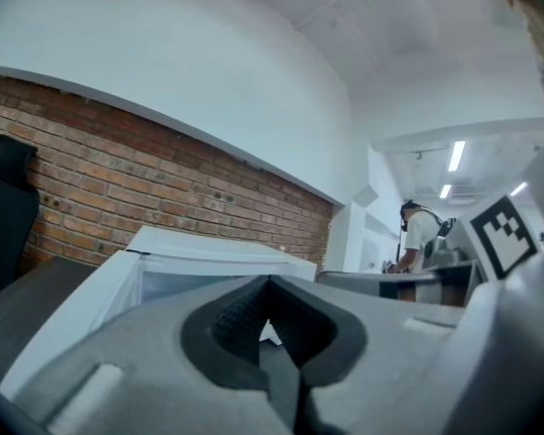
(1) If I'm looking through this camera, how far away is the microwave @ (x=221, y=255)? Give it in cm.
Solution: 31.6 cm.
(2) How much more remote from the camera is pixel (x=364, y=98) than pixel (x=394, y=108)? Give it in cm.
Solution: 25.4 cm.
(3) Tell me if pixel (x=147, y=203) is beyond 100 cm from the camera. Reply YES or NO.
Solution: NO.
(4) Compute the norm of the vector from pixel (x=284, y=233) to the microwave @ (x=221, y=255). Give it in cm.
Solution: 78.2 cm.
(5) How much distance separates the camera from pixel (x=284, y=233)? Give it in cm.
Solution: 107.3 cm.
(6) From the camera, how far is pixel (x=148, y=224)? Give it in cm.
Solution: 56.5 cm.
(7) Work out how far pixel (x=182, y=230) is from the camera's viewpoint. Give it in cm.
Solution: 66.1 cm.
